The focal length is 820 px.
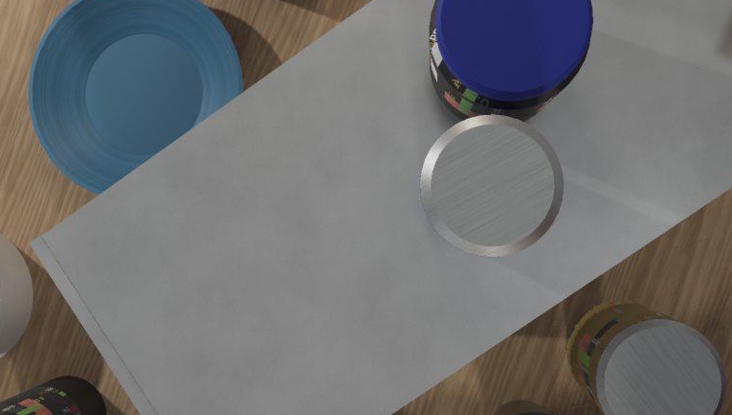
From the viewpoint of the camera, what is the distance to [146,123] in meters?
0.610

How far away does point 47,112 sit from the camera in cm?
60.2

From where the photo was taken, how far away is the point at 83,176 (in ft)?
1.957

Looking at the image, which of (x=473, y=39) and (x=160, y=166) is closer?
(x=473, y=39)

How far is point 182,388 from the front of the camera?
0.446m

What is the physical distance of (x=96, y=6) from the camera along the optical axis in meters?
0.599

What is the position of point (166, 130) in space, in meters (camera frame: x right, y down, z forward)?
(-0.149, -0.057, 0.609)

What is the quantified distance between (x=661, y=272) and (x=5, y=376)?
0.495 meters

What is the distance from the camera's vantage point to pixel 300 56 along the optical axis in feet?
1.451

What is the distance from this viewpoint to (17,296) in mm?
597

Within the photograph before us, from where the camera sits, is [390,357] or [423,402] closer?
[390,357]

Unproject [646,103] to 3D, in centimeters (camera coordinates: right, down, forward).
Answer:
(14.6, -5.4, 42.8)

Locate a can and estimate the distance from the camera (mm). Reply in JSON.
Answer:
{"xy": [647, 370], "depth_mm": 477}

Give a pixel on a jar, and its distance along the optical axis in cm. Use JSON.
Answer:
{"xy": [507, 41], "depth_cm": 33.1}

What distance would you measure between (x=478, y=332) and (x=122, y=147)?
32.1 centimetres

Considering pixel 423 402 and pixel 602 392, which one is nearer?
pixel 602 392

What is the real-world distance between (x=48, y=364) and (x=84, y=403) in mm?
55

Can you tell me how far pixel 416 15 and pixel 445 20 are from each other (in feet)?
0.353

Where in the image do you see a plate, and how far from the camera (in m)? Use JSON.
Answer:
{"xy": [127, 78], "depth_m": 0.612}

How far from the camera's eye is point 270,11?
607mm
